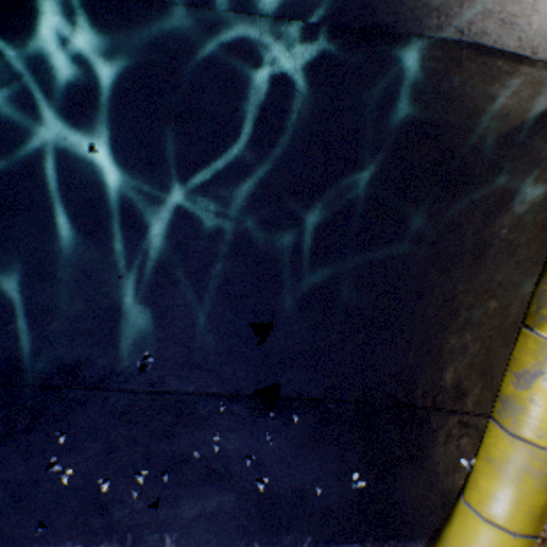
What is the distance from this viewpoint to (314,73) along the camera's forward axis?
3.05 meters

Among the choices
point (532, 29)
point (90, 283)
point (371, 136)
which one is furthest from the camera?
point (90, 283)

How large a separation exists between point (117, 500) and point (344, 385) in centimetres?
163

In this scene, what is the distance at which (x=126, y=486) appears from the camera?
3.49m

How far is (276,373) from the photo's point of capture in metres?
3.72

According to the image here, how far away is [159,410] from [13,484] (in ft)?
3.16

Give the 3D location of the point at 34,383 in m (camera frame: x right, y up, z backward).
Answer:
(-1.50, -0.70, -3.50)

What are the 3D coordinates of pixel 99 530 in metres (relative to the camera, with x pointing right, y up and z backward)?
(-1.06, -1.58, -3.38)

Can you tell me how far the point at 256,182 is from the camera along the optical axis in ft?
11.3

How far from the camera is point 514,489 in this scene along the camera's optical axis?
8.89 ft

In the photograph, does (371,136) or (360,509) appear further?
(360,509)

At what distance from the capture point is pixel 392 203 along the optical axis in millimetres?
3594

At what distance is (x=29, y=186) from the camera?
130 inches

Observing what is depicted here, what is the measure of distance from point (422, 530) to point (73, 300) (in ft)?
9.15

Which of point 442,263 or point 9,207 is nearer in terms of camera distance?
point 9,207

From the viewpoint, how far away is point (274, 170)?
3404 millimetres

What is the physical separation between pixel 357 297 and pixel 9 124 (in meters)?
2.34

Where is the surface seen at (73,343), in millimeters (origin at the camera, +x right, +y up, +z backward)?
(-1276, -450, -3558)

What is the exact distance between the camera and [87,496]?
342 cm

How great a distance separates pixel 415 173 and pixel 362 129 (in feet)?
1.56

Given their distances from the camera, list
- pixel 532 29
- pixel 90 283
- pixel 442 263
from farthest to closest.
pixel 442 263, pixel 90 283, pixel 532 29

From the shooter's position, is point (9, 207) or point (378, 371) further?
point (378, 371)

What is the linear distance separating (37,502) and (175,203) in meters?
1.99
